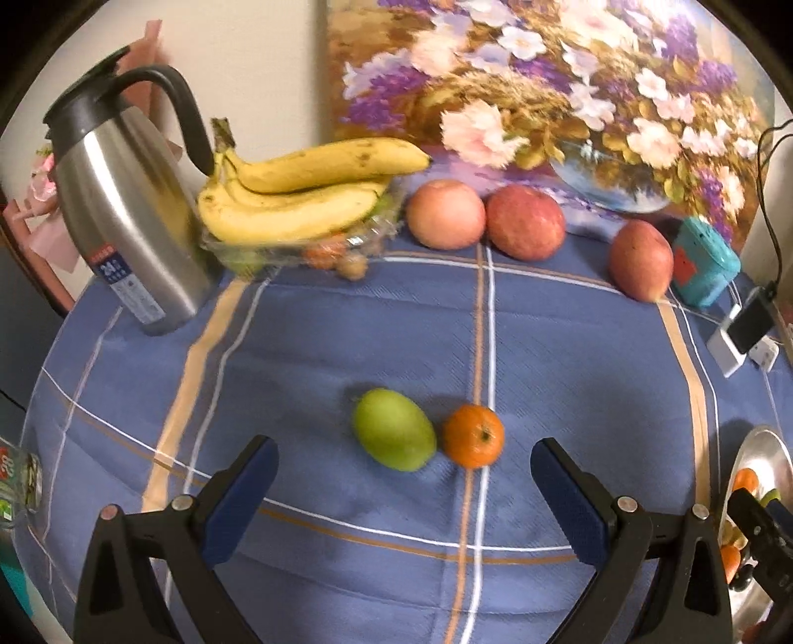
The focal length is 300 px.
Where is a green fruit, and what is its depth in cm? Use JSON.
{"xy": [392, 428], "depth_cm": 15.7}
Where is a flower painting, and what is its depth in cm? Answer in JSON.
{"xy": [612, 139], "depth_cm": 20.2}
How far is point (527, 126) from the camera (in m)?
0.222
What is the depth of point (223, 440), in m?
0.183
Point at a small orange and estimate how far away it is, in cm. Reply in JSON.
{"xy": [472, 437], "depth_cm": 15.8}
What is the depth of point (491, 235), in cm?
26.7
